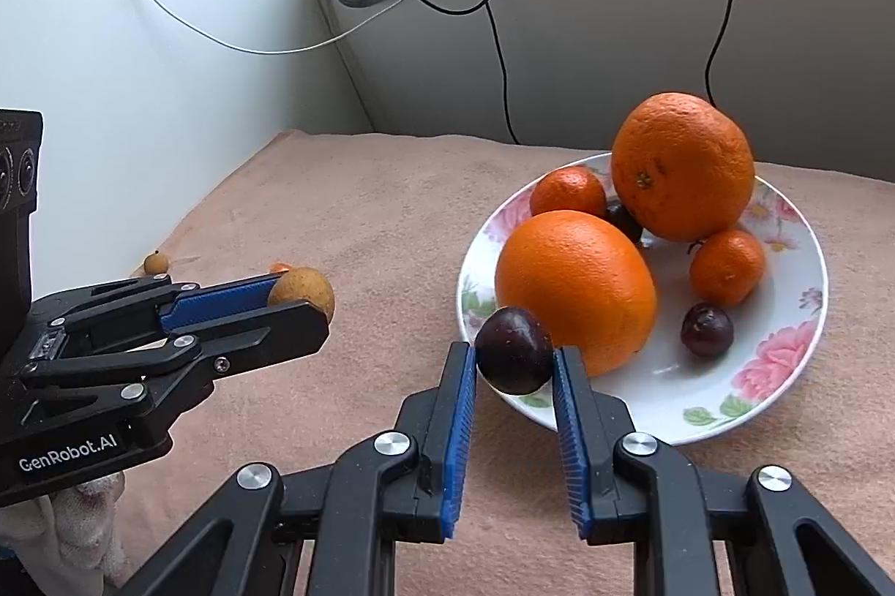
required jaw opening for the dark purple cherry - 21 millimeters.
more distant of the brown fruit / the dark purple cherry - The brown fruit.
